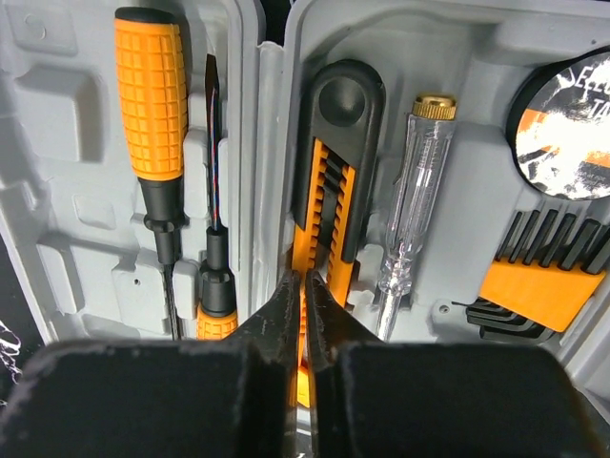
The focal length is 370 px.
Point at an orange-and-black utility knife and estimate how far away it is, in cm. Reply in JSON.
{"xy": [344, 99], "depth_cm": 11.3}
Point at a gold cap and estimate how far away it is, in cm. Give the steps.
Pixel: (431, 105)
Opposite edges: (414, 103), (455, 108)
Apparent size = √((455 - 414)² + (108 - 103)²) = 41 px
Actual size ≈ 1.2 cm
Depth = focal length × actual size / apparent size = 370 × 1.2 / 41 = 10.8 cm
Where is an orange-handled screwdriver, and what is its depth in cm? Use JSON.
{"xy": [147, 32], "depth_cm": 11.3}
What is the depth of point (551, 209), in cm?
12.1
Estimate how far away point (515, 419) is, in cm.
3.0
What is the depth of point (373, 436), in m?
0.03
